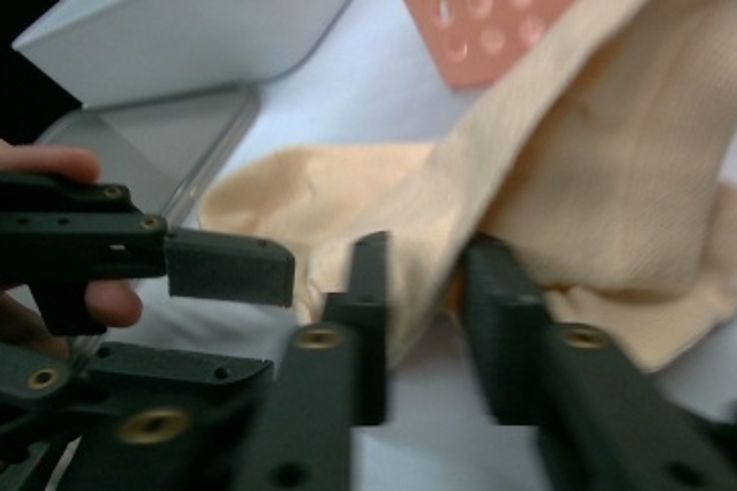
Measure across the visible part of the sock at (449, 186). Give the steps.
Real span ≈ 17.5 cm
Edges: (215, 186), (731, 186)
Span in the image = 731 - 215 = 516 px
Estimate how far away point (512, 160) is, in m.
0.090
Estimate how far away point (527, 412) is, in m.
0.077
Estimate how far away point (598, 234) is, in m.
0.092
